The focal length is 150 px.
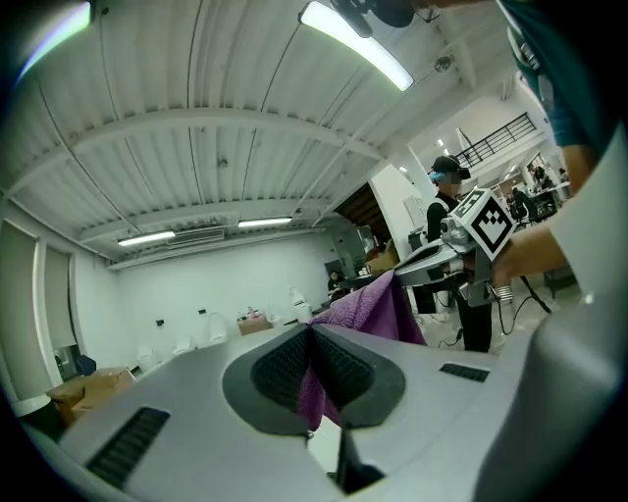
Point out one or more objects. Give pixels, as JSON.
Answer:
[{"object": "towel", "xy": [370, 309]}]

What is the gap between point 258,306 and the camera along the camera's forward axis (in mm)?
3903

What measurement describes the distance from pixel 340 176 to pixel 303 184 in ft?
2.732

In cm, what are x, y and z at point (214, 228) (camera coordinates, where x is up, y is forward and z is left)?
(48.5, 304.4, 221.7)

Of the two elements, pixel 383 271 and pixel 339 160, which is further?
pixel 383 271

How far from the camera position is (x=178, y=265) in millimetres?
3127

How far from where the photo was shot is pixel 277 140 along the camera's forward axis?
1707 millimetres

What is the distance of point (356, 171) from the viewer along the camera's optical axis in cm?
285.2

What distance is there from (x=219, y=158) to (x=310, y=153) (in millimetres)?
1365

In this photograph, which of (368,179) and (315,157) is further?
(368,179)

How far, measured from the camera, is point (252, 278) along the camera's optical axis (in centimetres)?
403.2

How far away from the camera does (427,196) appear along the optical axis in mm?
1966

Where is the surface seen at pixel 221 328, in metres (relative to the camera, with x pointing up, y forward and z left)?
(-1.934, 3.054, 2.192)

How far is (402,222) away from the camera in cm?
303.0

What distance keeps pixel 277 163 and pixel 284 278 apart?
3.295 metres

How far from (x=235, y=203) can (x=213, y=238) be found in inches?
48.66

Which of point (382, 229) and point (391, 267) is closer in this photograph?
point (391, 267)

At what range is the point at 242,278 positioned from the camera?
3.909 meters
